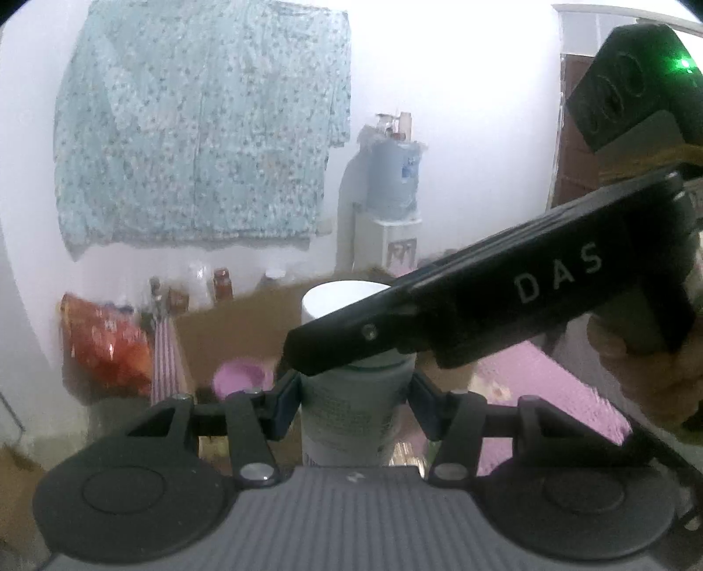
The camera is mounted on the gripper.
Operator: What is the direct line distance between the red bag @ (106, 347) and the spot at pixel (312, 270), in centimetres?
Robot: They're about 108.4 cm apart.
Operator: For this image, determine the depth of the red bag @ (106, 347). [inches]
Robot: It's 29.1 in away.
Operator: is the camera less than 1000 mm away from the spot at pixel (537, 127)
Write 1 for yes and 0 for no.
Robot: 0
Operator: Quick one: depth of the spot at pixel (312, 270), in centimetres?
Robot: I'd estimate 166.3 cm.
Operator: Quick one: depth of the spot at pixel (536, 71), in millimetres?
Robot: Looks like 1870 mm.
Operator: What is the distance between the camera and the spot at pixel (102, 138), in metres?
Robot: Estimated at 0.867 m.
